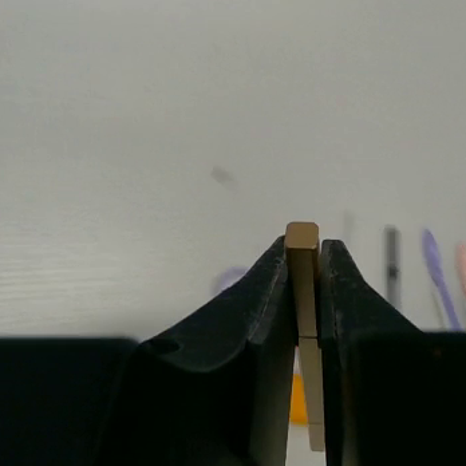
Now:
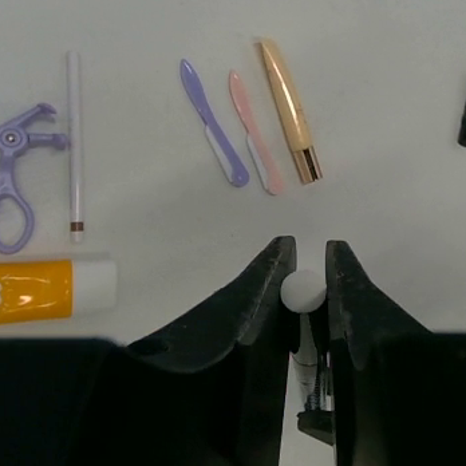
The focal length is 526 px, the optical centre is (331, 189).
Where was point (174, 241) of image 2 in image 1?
hidden
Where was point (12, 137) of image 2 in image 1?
hidden
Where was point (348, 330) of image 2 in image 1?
on the gripper
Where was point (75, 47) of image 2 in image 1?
[355, 210]
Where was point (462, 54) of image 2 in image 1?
out of view
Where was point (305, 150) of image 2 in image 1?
out of view
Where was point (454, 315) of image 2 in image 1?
out of view
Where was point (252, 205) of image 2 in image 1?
hidden
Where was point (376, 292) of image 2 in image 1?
on the gripper
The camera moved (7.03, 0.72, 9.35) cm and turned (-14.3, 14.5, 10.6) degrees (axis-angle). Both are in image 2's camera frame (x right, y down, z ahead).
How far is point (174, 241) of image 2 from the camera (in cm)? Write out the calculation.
Same point in image 1: hidden, so can't triangulate
Depth by eye ≈ 37.6 cm
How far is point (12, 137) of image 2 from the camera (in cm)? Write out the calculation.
Same point in image 1: hidden, so can't triangulate
Depth by eye ≈ 30.8 cm
